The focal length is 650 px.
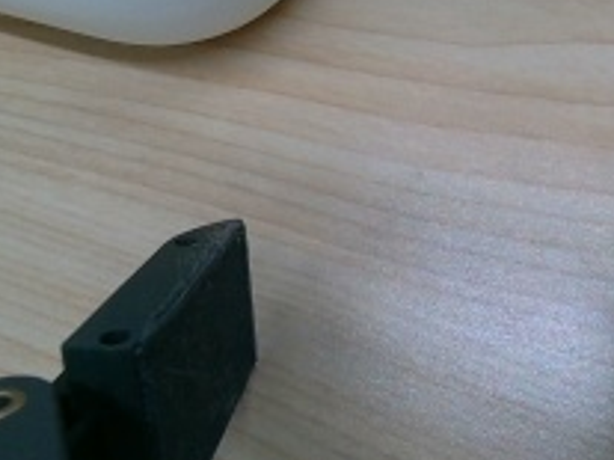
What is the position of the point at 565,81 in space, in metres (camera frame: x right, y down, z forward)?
(0.053, -0.031, 0.127)

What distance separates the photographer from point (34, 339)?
0.114 meters

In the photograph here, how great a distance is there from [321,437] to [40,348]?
49mm

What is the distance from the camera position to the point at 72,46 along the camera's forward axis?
0.485 feet

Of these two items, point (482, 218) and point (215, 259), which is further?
point (482, 218)

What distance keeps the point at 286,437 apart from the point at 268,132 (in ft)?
0.194

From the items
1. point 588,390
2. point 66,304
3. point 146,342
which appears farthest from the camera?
point 66,304

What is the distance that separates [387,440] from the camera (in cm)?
9.7

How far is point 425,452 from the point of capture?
95 mm

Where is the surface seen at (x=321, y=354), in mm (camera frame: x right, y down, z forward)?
(3, 20, 105)

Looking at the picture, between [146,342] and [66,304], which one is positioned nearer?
[146,342]

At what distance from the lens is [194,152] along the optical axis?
129 millimetres

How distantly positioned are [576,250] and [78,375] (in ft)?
0.270

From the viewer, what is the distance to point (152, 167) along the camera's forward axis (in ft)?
0.423

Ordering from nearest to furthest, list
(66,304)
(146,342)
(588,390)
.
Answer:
(146,342), (588,390), (66,304)

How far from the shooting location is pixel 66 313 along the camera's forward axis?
0.116 meters

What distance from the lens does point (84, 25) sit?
13.1cm

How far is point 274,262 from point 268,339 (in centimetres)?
1.4

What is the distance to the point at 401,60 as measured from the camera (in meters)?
0.135

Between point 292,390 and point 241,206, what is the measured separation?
3.6 centimetres

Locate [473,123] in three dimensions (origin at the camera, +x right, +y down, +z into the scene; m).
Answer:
(0.033, -0.021, 0.124)

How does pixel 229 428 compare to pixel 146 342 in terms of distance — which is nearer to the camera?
pixel 146 342

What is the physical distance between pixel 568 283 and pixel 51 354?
0.283 ft
